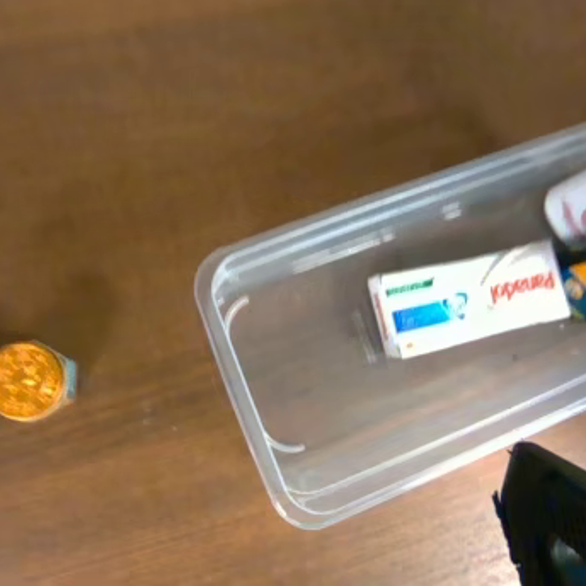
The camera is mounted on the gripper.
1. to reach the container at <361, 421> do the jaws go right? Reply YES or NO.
YES.
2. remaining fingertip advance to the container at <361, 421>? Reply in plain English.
The container at <361, 421> lies ahead of the gripper tips, along the gripper axis, by 205 millimetres.
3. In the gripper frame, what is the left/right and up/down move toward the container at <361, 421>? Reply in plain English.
The sideways and vertical offset from the gripper's axis to the container at <361, 421> is 78 millimetres right and 163 millimetres down.
